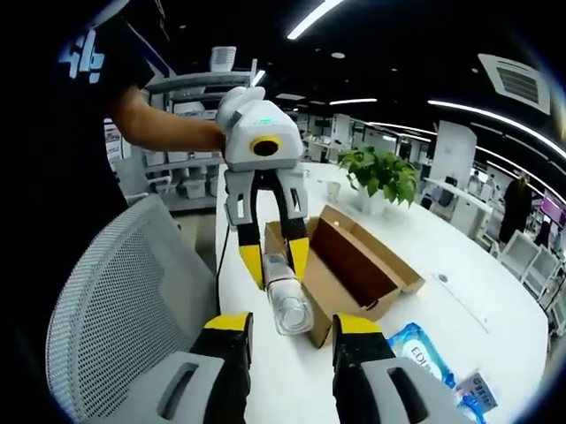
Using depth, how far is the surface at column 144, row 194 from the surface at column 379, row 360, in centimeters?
170.8 cm
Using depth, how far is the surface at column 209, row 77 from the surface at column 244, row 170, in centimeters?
233.5 cm
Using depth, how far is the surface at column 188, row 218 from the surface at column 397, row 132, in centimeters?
632.2 cm
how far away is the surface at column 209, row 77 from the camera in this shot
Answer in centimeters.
151.0 cm
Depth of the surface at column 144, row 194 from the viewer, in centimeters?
117.8 cm
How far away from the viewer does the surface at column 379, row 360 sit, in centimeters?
5.4 cm
